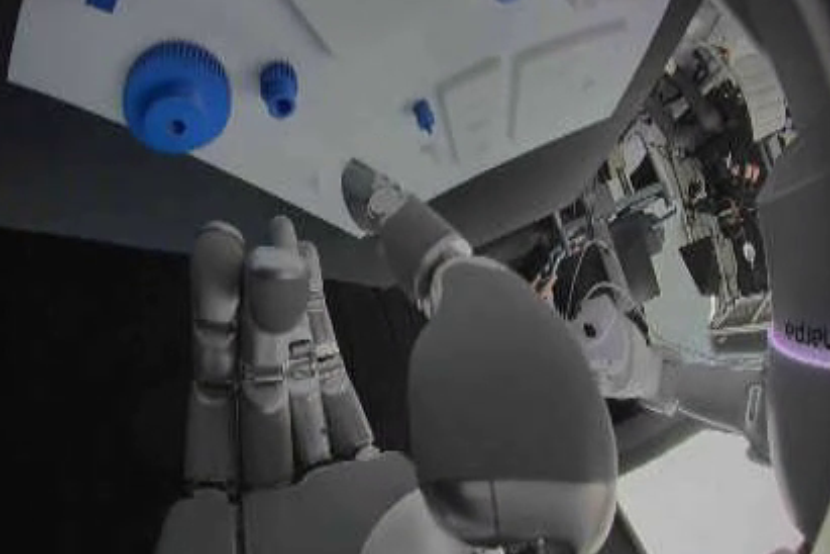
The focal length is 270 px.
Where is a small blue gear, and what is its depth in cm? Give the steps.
Position in the image: (277, 81)
Opposite edges: (279, 61), (279, 118)
Span in the image = 118 - 61 = 57 px
Actual span ≈ 2.6 cm
Depth = focal length · actual span / span in the image = 270 · 2.6 / 57 = 12.3 cm
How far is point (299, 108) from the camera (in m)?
0.160
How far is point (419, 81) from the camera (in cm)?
17.0
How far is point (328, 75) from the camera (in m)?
0.145
